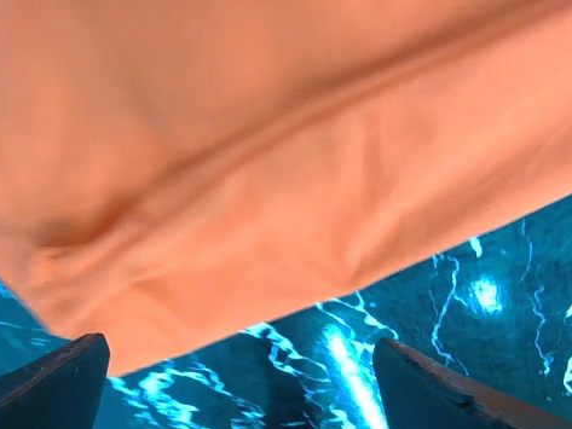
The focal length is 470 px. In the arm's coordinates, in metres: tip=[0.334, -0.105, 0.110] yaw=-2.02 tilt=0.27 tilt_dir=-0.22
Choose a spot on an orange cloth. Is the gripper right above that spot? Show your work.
Orange cloth: at (180, 168)
Going straight down, the gripper lands at: (254, 217)
Gap right in the image: about -0.035 m
Gap up in the image: about 0.021 m
Image right, in the arm's axes = (cos(yaw), sin(yaw)) = (cos(-2.02), sin(-2.02)) = (-0.434, -0.901)
Image up, in the arm's axes = (-sin(yaw), cos(yaw)) = (0.901, -0.434)
Move = gap right * image right + gap up * image up = -0.035 * (-0.434, -0.901) + 0.021 * (0.901, -0.434) = (0.034, 0.022) m
New position = tip + move = (0.334, -0.105) + (0.034, 0.022) = (0.368, -0.083) m
Length of the move = sqrt(0.034^2 + 0.022^2) = 0.040 m
Lined up (within 0.02 m)? 0.040 >= 0.02, so no
